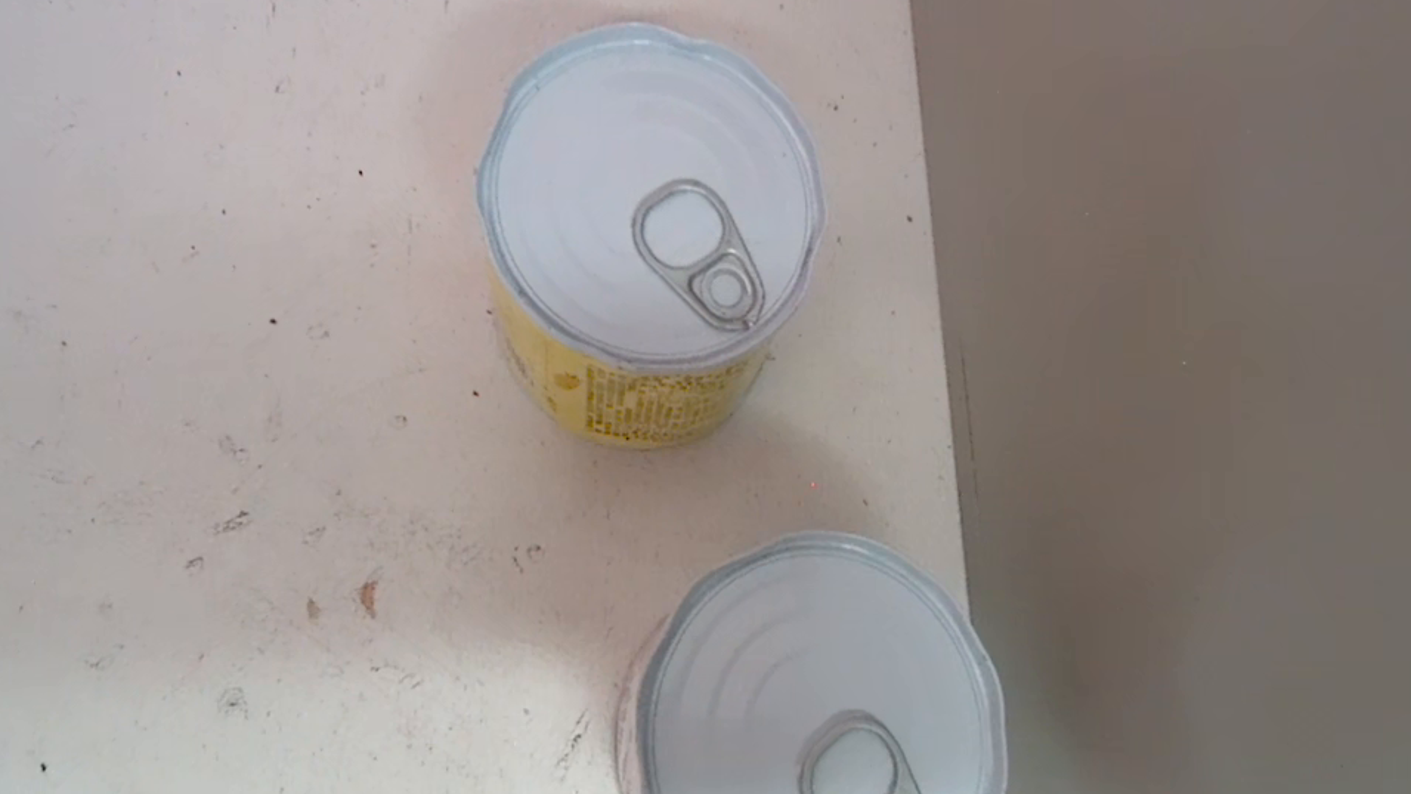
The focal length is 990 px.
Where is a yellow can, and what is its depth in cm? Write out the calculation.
Location: (644, 185)
Opposite edges: (477, 183), (804, 292)
Size in the image = sqrt((804 - 477)^2 + (292 - 183)^2) = 345 px
Actual size ≈ 7.1 cm
Distance from the camera = focal length * actual size / size in the image = 990 * 7.1 / 345 = 20.4 cm
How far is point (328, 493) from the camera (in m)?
0.24
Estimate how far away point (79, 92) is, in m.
0.25
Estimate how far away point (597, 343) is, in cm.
20.3
